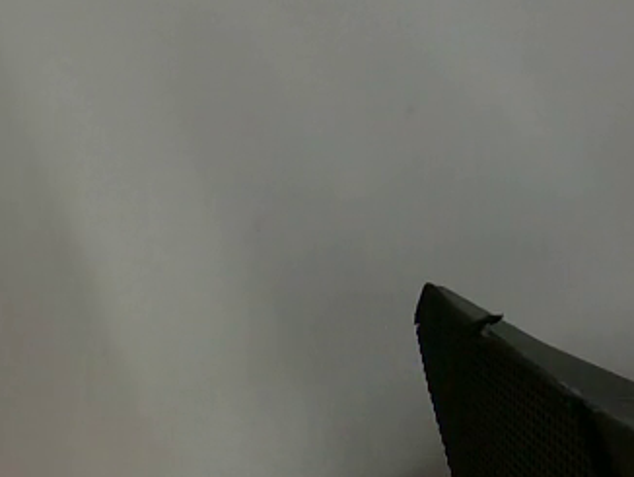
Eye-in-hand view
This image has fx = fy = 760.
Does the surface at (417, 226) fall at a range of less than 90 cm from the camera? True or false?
True
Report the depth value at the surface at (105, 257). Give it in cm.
About 46.3 cm
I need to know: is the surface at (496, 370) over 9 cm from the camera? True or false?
True
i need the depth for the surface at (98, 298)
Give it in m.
About 0.460 m
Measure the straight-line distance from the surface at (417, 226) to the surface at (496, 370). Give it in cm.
About 28.8 cm
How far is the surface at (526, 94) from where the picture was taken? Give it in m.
About 0.393 m
